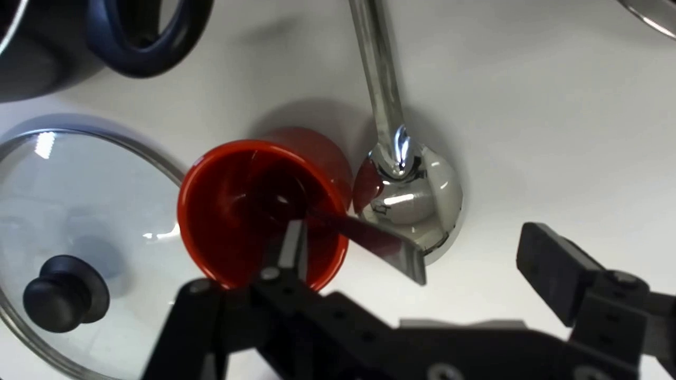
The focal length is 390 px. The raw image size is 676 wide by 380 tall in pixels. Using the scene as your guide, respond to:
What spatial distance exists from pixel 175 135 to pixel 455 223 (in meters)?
0.209

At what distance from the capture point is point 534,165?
25.2cm

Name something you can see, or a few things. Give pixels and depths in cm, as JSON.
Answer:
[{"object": "large steel ladle", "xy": [406, 202], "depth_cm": 25.6}]

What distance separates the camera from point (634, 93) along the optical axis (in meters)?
0.231

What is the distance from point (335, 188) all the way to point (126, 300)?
10.10 inches

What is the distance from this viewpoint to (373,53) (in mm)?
235

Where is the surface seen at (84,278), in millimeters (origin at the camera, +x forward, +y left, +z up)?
(291, 190, -67)

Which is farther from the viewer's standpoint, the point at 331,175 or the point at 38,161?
the point at 38,161

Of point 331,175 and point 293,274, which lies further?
point 331,175

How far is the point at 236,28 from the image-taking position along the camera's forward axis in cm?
25.1

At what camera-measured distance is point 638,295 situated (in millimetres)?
110

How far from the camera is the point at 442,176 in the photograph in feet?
0.818

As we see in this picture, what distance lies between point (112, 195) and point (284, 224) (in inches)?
5.72

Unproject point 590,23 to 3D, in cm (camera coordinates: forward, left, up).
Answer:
(22.2, -14.4, 9.6)

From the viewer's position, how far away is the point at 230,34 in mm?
253

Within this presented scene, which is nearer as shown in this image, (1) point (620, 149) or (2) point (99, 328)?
(1) point (620, 149)

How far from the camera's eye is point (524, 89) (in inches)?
9.37

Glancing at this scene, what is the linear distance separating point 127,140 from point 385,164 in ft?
0.637
